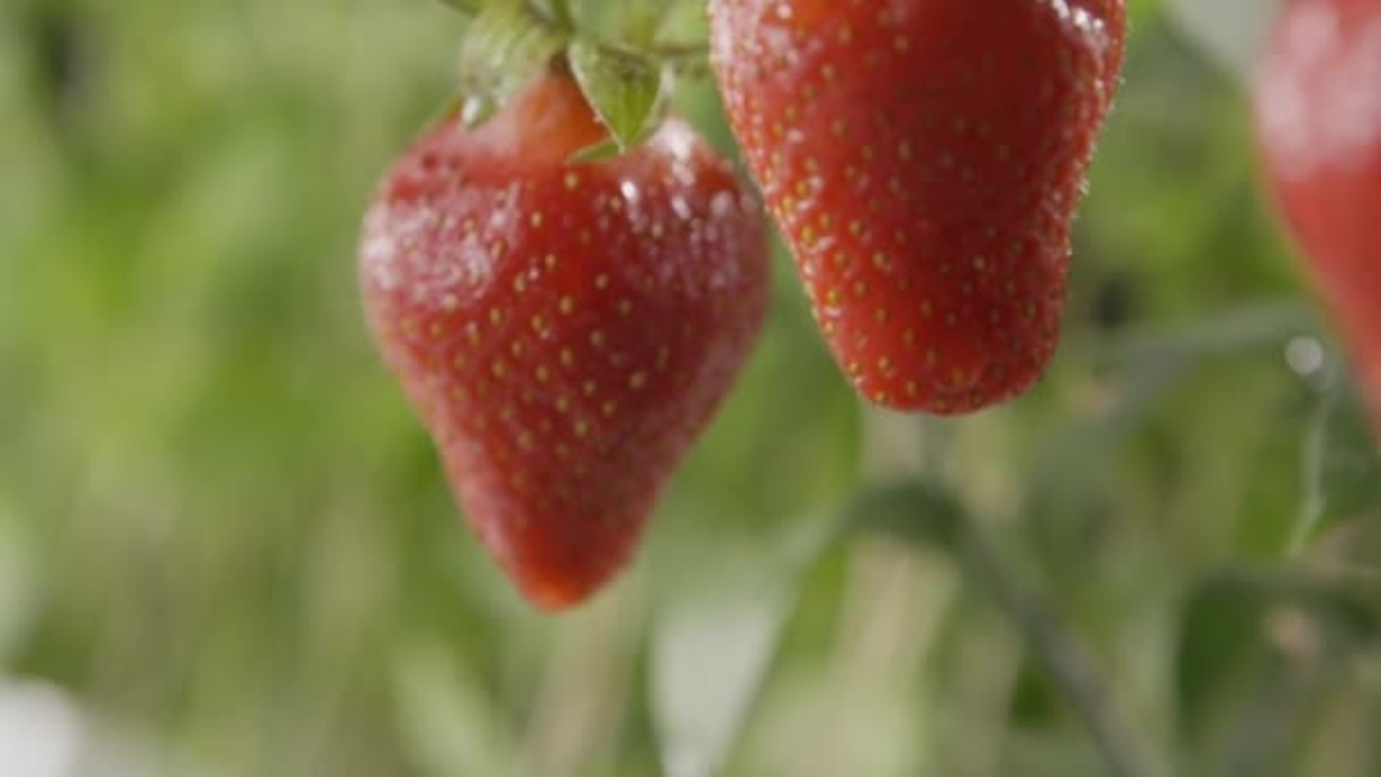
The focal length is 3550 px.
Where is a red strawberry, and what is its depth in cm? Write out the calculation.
Pixel: (564, 321)
Edge pixels: (555, 71), (568, 603)
Size in pixels = √((568 - 555)² + (603 - 71)²) = 532 px
Actual size ≈ 4.5 cm
Distance from the camera = focal length × actual size / size in pixels = 3550 × 4.5 / 532 = 30.0 cm
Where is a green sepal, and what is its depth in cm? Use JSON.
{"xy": [621, 89], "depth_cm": 29.1}
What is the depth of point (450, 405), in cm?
30.5
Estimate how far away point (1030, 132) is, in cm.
25.4
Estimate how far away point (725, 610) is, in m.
0.414
